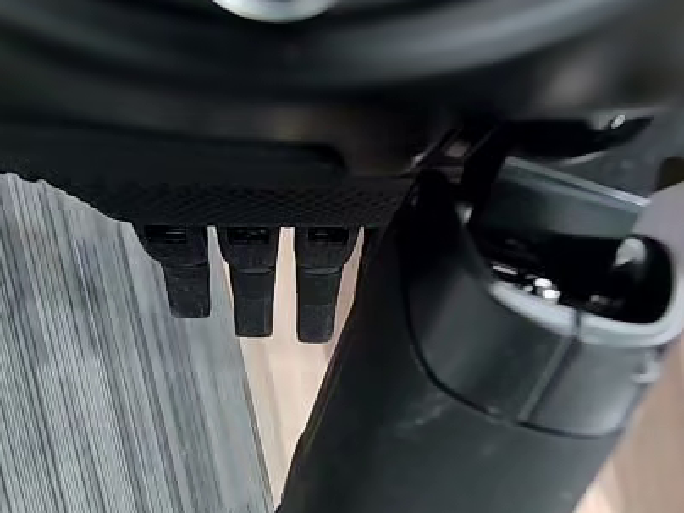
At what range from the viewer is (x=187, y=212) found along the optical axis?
0.090 meters

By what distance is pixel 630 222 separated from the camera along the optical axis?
0.067 m

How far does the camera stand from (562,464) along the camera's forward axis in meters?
0.061

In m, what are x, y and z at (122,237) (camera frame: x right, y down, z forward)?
(-0.283, -0.024, 0.652)

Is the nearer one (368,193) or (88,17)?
(88,17)

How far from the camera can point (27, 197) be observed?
1.926ft

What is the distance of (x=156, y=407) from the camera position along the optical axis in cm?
63.2

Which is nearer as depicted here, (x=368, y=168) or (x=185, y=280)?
(x=368, y=168)

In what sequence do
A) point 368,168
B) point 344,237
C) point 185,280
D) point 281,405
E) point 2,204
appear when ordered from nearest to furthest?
point 368,168 → point 344,237 → point 185,280 → point 2,204 → point 281,405

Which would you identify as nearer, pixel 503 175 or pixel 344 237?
pixel 503 175

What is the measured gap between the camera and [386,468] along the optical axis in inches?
2.44

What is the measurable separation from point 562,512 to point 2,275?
63.5cm

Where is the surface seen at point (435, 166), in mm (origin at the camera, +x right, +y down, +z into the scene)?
(12, -11, 68)

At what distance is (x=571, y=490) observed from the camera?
64mm

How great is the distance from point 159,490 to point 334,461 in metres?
0.649

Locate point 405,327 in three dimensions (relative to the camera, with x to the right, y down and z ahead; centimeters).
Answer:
(0.7, 0.8, 5.9)

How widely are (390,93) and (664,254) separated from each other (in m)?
0.040

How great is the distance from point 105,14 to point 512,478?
6.4cm

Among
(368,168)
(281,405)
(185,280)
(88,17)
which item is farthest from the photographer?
(281,405)

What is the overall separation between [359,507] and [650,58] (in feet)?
0.193

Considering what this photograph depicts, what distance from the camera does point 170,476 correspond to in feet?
2.047

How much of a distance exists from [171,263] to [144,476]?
57.7 centimetres

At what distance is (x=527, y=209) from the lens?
0.065 m
